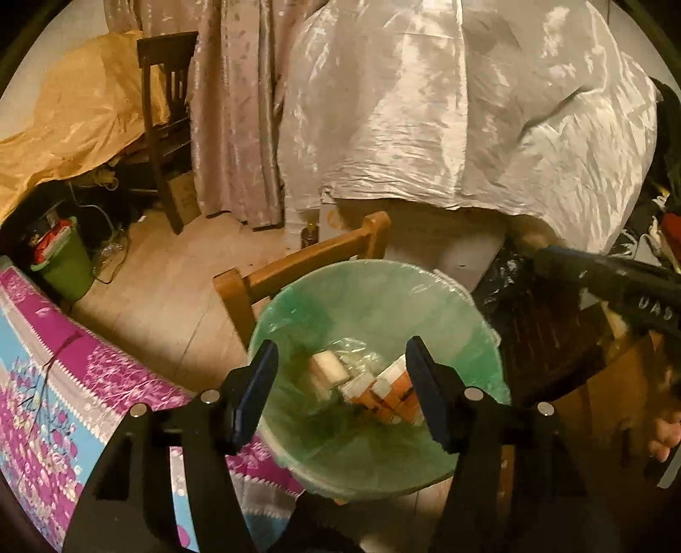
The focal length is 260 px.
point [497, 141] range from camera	360 mm
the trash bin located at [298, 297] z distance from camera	270 mm
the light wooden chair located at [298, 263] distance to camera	309 mm
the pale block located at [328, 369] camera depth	339 mm
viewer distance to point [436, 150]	318 mm
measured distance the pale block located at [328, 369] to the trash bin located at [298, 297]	125 mm
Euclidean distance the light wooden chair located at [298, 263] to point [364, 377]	169 mm
